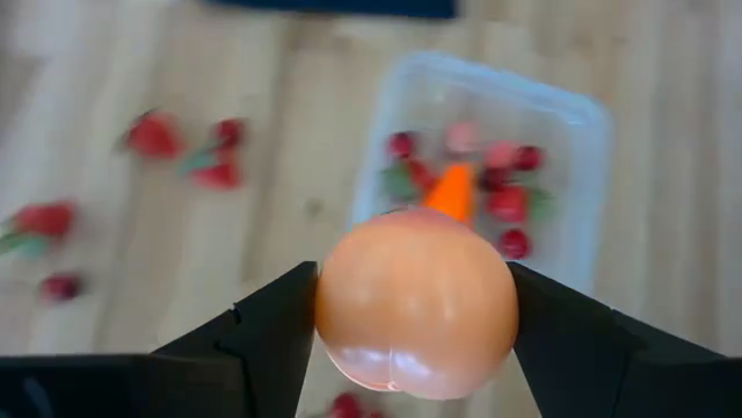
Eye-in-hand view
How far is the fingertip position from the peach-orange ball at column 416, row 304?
2.5 centimetres
